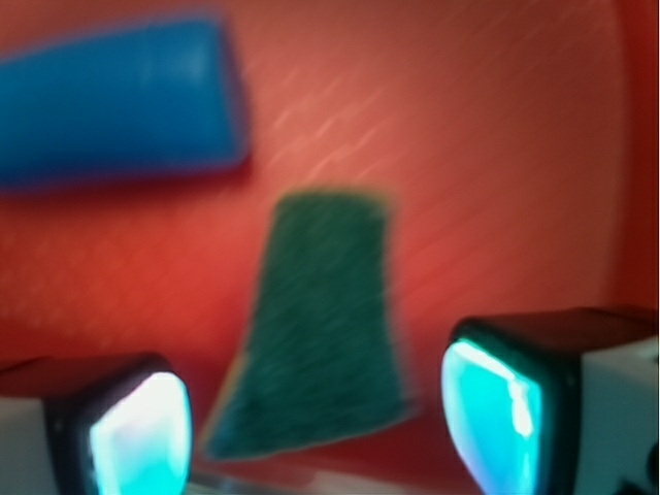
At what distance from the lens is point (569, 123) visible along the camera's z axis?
0.092 metres

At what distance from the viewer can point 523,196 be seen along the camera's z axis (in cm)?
9.2

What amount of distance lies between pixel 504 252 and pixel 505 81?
48 mm

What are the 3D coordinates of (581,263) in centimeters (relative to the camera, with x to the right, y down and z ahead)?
(7.7, 0.3, 9.3)

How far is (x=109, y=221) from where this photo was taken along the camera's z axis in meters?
0.090

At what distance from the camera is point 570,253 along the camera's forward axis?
9.3cm

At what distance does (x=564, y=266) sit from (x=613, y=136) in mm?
43

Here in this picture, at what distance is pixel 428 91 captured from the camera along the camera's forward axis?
91mm

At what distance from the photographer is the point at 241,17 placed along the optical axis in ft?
0.293

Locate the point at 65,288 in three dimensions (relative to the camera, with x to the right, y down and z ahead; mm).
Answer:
(-68, 10, 90)

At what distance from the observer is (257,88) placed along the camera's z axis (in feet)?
0.294

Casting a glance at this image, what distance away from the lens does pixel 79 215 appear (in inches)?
3.53

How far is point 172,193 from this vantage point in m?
0.090

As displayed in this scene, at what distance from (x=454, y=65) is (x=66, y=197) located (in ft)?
0.370

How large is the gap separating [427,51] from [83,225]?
4.18 inches

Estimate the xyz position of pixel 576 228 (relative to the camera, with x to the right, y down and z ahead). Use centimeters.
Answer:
(7.6, -0.7, 9.3)

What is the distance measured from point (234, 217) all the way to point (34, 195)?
0.057 m
